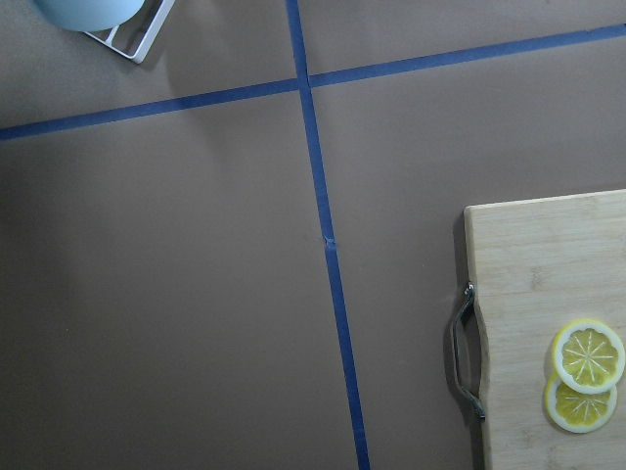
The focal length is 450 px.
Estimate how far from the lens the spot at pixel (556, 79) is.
0.370 metres

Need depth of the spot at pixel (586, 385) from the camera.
0.357 metres

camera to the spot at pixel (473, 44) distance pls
0.370 metres

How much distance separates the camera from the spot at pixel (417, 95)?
0.374 metres

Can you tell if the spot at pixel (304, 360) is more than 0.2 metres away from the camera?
yes

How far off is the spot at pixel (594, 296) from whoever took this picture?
0.364 metres

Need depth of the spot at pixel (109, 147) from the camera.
0.382 metres

